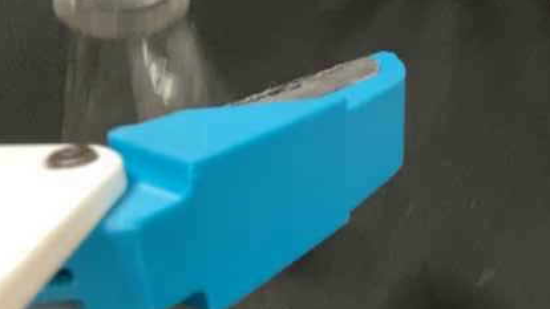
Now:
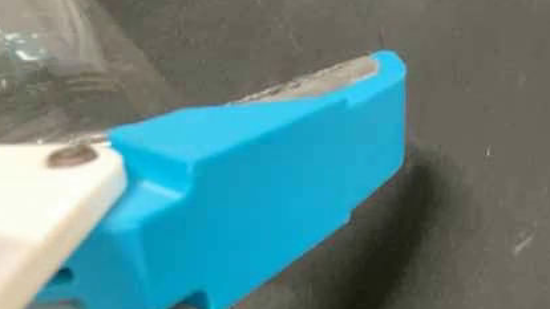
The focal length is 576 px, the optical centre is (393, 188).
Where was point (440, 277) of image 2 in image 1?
[419, 292]
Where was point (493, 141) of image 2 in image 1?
[476, 198]
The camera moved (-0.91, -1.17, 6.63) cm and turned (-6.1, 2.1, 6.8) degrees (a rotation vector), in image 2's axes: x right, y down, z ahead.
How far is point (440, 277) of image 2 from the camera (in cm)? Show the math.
Match in image 1: (419, 292)
Lens distortion: small
Corrected for the turn = (419, 292) rotated by (6.1, -2.1, -6.8) degrees = (406, 227)
Parallax in y = 227 − 277 = -50 px
Pixels from centre = 227 − 188 = 39 px
Depth = (focal length × move down − pixels from centre × move ahead) / parallax = (576 × (-1.17) − 39 × 6.63) / (-50) = (-673.92 − 258.57) / (-50) = -932.49 / (-50) = 18.6 cm
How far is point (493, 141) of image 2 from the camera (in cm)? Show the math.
Match in image 1: (476, 198)
Lens distortion: small
Corrected for the turn = (476, 198) rotated by (6.1, -2.1, -6.8) degrees = (452, 128)
Parallax in x = 452 − 493 = -41 px
Pixels from centre = 452 − 393 = 59 px
Depth = (focal length × move right − pixels from centre × move ahead) / parallax = (576 × (-0.91) − 59 × 6.63) / (-41) = (-524.16 − 391.17) / (-41) = -915.33 / (-41) = 22.3 cm
